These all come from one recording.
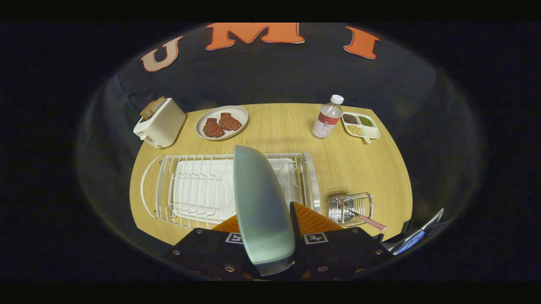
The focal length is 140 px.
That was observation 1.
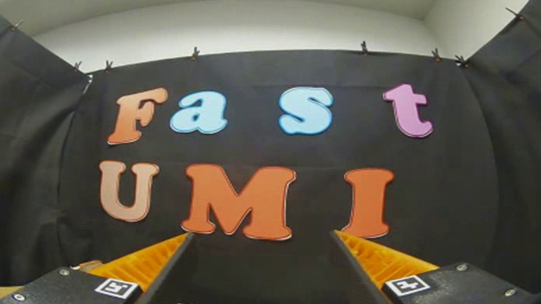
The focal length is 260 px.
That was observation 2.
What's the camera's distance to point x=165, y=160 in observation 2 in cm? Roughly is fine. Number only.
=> 81
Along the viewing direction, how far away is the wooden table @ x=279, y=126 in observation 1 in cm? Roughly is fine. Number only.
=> 43
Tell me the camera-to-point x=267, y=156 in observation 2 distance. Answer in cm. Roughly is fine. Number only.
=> 78
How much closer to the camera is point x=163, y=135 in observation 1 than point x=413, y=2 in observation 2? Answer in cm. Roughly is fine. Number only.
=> 120
